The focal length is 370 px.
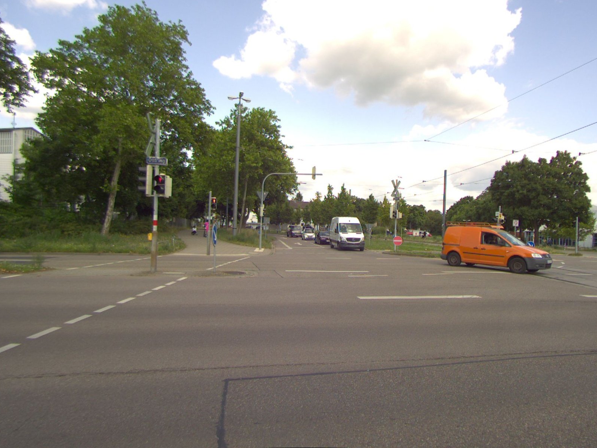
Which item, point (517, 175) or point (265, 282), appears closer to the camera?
point (265, 282)

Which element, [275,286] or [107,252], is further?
[107,252]

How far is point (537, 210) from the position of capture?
1835 inches

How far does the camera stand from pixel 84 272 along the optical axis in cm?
977

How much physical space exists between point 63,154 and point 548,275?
30672mm

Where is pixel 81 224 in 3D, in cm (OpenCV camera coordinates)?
(-1530, 6, 2640)

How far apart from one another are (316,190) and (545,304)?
172 feet

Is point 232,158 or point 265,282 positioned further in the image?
point 232,158

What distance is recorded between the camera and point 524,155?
51.4 metres

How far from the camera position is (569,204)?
51569 millimetres

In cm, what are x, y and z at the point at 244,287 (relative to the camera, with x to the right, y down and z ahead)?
(-124, 139, 839)

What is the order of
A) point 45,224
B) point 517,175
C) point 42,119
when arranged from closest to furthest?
point 42,119 < point 45,224 < point 517,175

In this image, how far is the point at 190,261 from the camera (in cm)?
1402

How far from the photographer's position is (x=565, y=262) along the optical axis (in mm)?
19142

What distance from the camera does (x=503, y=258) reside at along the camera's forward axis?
14.7 meters

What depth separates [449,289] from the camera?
28.8 ft

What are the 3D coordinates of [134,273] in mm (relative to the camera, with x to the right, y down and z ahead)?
(-4407, 1279, 10015)

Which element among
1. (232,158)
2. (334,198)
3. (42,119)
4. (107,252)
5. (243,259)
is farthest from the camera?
(334,198)

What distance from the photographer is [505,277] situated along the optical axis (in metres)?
11.3

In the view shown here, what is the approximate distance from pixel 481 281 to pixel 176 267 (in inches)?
361

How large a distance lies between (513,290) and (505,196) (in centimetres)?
4742

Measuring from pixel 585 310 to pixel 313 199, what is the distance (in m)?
52.2

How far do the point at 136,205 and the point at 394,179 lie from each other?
24932 mm
